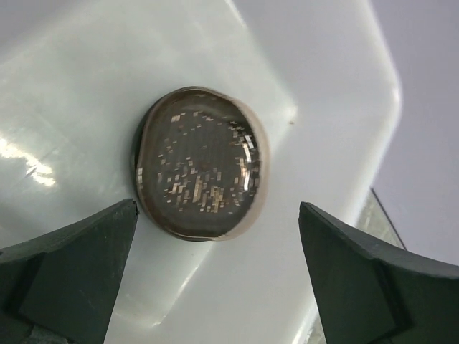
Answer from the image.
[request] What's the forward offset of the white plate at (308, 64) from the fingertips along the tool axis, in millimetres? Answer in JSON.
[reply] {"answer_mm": 232}
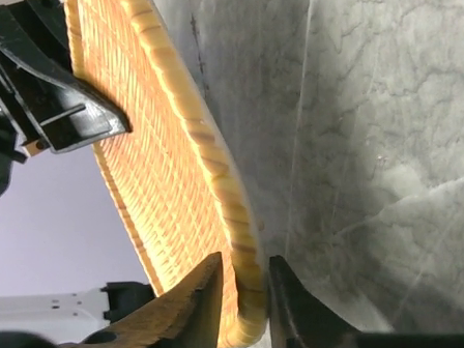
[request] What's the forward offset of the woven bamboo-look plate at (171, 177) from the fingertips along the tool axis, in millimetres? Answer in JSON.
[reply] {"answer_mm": 71}
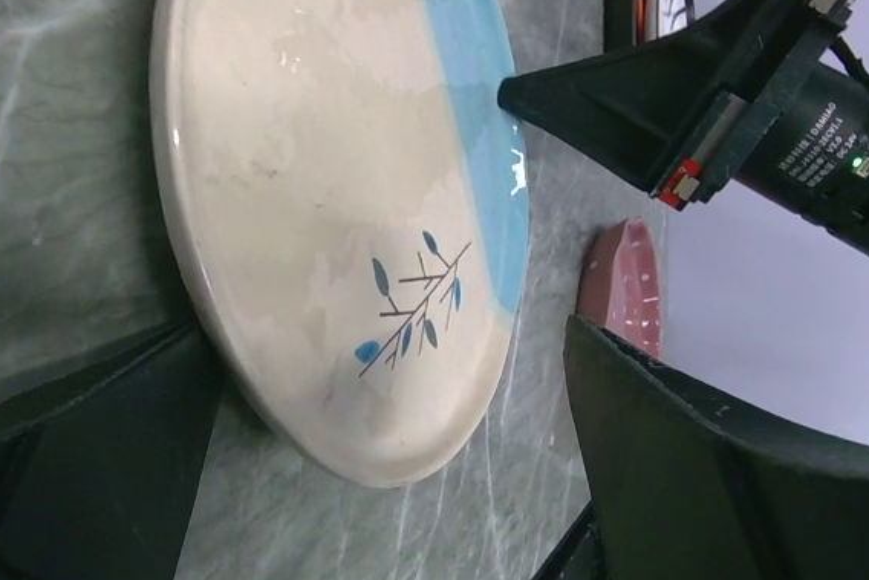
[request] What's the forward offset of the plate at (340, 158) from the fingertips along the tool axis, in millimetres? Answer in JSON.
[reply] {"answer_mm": 55}
